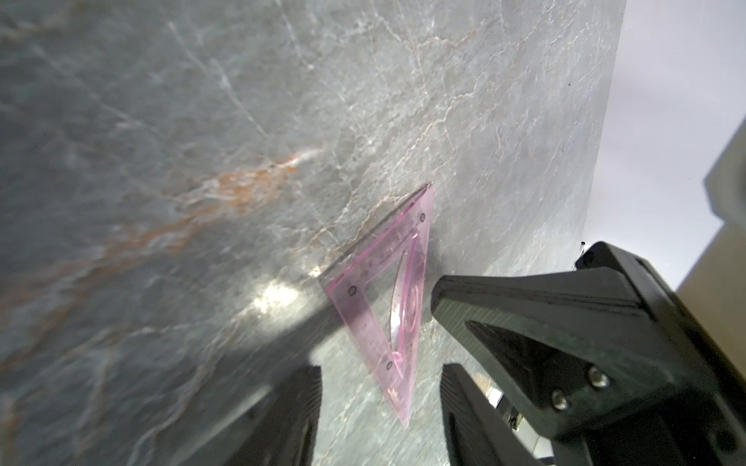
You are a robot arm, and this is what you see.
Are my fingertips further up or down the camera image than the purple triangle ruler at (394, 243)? The fingertips are further down in the camera image.
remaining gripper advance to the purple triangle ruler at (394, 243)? 3.7 centimeters along the approach axis.
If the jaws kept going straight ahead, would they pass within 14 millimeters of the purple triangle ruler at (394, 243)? No.
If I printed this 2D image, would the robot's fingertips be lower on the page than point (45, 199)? Yes.
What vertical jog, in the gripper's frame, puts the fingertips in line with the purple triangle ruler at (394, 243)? It's 3.1 centimeters up in the gripper's frame.
